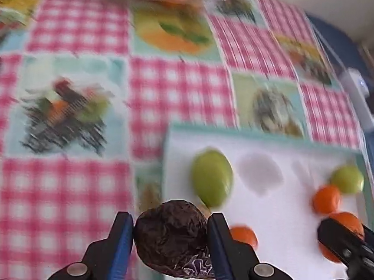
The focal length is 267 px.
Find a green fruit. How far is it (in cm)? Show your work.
Pixel: (211, 178)
Endpoints: (190, 178), (233, 178)
Size in pixels = 233 - 190 = 43 px
Physical size ≈ 3.8 cm
Depth = focal length × physical size / size in pixels = 267 × 3.8 / 43 = 23.6 cm
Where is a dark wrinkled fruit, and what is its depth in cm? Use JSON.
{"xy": [172, 242], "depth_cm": 10.7}
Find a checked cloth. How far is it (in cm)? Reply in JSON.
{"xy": [75, 26], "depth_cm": 29.0}
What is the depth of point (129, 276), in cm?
20.4
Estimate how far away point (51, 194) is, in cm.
21.4
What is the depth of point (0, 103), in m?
0.232
